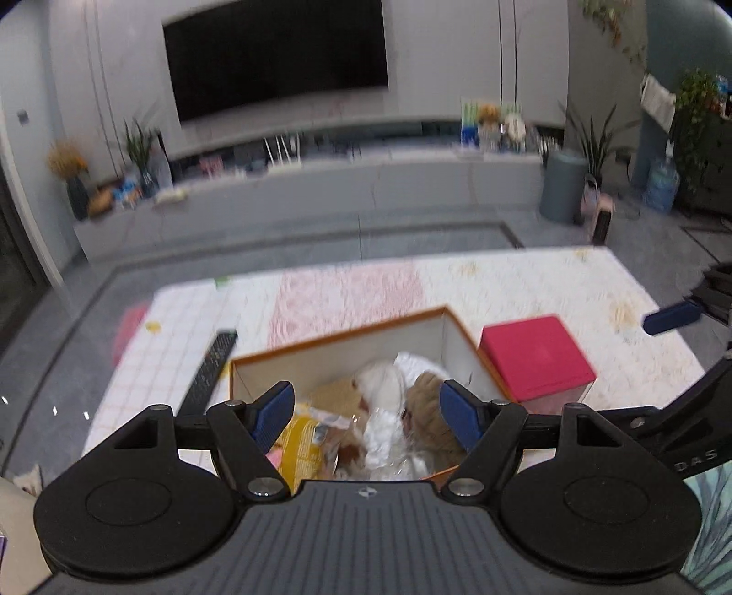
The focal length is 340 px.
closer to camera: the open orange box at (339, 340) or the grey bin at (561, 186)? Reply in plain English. Depth-wise, of the open orange box at (339, 340) and the grey bin at (561, 186), the nearer is the open orange box.
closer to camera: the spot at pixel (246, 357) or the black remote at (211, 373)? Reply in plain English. Depth-wise, of the spot at pixel (246, 357) and the black remote at (211, 373), the nearer is the spot at pixel (246, 357).
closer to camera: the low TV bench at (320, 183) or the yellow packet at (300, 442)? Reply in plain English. Depth-wise, of the low TV bench at (320, 183) and the yellow packet at (300, 442), the nearer is the yellow packet.
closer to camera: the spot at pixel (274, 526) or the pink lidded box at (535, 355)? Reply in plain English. Depth-wise, of the spot at pixel (274, 526) and the pink lidded box at (535, 355), the nearer is the spot at pixel (274, 526).
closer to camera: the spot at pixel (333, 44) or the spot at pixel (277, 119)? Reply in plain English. Depth-wise, of the spot at pixel (333, 44) and the spot at pixel (277, 119), the nearer is the spot at pixel (333, 44).
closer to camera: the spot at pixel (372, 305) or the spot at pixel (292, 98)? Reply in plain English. Depth-wise, of the spot at pixel (372, 305) and the spot at pixel (292, 98), the nearer is the spot at pixel (372, 305).
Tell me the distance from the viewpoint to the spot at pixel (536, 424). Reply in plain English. The image puts the spot at pixel (536, 424) at a depth of 0.085 m.
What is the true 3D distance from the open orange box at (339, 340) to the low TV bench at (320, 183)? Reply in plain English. A straight line from the open orange box at (339, 340) to the low TV bench at (320, 183) would be 1.456 m long.
